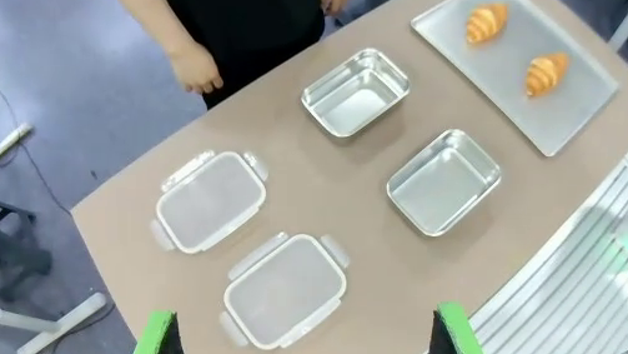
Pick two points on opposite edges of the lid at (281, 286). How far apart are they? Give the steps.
Physical size ≈ 16.0 cm
Edges: (254, 253), (314, 327)
Size in the image = √((314 - 254)² + (327 - 253)²) = 95 px
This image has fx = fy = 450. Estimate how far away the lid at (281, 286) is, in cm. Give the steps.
Distance = focal length × physical size / size in the image = 450 × 16.0 / 95 = 75.8 cm
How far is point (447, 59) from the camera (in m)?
0.886
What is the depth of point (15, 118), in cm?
198.9
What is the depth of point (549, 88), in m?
0.830
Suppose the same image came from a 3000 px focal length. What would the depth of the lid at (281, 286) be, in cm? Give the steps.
Distance = focal length × physical size / size in the image = 3000 × 16.0 / 95 = 505.3 cm
